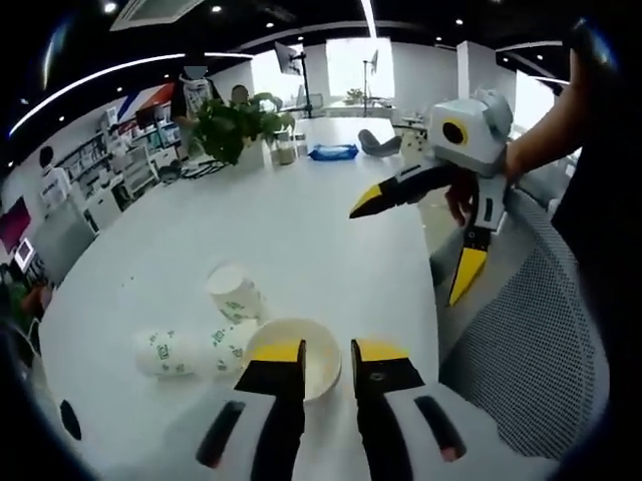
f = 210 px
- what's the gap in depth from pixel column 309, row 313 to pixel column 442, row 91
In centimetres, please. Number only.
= 336.5
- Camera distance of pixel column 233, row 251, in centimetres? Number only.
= 38.7
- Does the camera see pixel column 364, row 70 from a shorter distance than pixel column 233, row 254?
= nope
